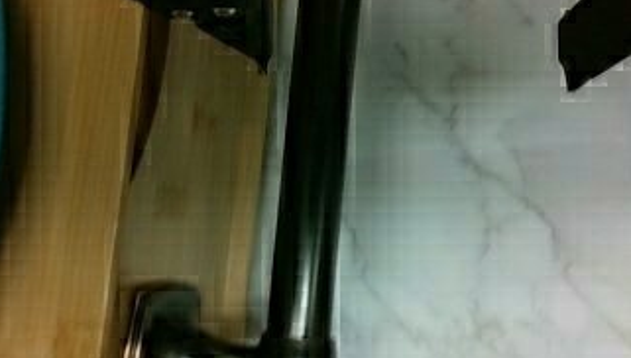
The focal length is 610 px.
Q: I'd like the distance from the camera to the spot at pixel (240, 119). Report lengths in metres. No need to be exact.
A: 0.27 m
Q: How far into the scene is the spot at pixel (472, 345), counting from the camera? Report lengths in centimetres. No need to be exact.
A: 27 cm
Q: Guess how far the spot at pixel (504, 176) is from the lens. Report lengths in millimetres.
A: 273 mm
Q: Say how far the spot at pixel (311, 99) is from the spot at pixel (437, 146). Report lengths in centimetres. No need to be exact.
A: 10 cm
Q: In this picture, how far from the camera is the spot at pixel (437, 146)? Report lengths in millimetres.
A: 281 mm
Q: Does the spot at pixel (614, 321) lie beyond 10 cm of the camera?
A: Yep
